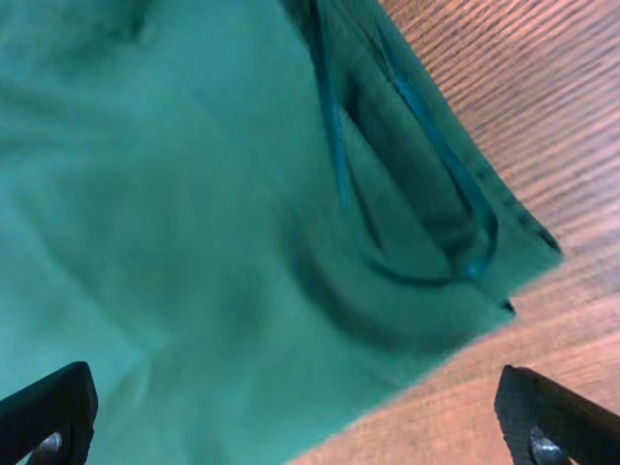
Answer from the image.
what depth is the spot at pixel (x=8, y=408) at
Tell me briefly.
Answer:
It's about 0.068 m away.
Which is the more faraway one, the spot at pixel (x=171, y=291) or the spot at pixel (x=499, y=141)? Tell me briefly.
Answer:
The farther one is the spot at pixel (x=171, y=291).
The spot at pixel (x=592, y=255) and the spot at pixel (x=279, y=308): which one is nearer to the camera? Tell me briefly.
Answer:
It's the spot at pixel (x=592, y=255).
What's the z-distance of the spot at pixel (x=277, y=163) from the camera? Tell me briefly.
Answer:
Its depth is about 0.133 m.
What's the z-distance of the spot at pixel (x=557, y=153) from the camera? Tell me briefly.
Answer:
Approximately 0.115 m.
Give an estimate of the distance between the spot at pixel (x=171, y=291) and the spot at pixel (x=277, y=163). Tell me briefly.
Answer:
I'd say 0.069 m.
